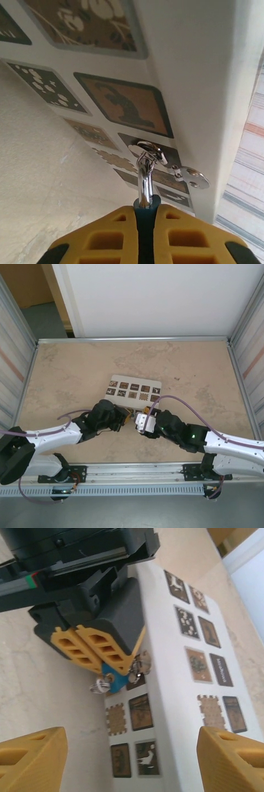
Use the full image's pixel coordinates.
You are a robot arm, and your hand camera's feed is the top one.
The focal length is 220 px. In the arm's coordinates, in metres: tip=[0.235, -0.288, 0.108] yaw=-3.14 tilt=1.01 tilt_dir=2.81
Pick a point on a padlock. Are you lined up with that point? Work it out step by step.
Padlock: pixel (147, 206)
Spot straight below the gripper: (18, 135)
Offset right in the image ≈ -0.001 m
Offset up in the image ≈ 0.011 m, after correcting for the viewing angle (in raw pixels, the point is below the landing spot)
Image right, in the arm's axes = (cos(yaw), sin(yaw)) = (cos(-3.14), sin(-3.14)) = (-1.000, -0.002)
Image up, in the arm's axes = (-sin(yaw), cos(yaw)) = (0.002, -1.000)
Move = offset right * image right + offset up * image up = -0.001 * (-1.000, -0.002) + 0.011 * (0.002, -1.000) = (0.001, -0.011) m
Goal = tip + move = (0.235, -0.288) + (0.001, -0.011) = (0.236, -0.299) m
Distance to move = sqrt(0.001^2 + (-0.011)^2) = 0.011 m
Lined up (within 0.02 m)? 0.011 < 0.02, so yes
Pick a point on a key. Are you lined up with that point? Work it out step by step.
Key: pixel (194, 177)
Spot straight below the gripper: (18, 135)
Offset right in the image ≈ 0.023 m
Offset up in the image ≈ 0.010 m, after correcting for the viewing angle (in raw pixels, the point is below the landing spot)
Image right, in the arm's axes = (cos(yaw), sin(yaw)) = (cos(-3.14), sin(-3.14)) = (-1.000, -0.002)
Image up, in the arm's axes = (-sin(yaw), cos(yaw)) = (0.002, -1.000)
Move = offset right * image right + offset up * image up = 0.023 * (-1.000, -0.002) + 0.010 * (0.002, -1.000) = (-0.023, -0.010) m
Goal = tip + move = (0.235, -0.288) + (-0.023, -0.010) = (0.212, -0.298) m
Distance to move = sqrt((-0.023)^2 + (-0.010)^2) = 0.025 m
Lined up (within 0.02 m)? 0.025 >= 0.02, so no
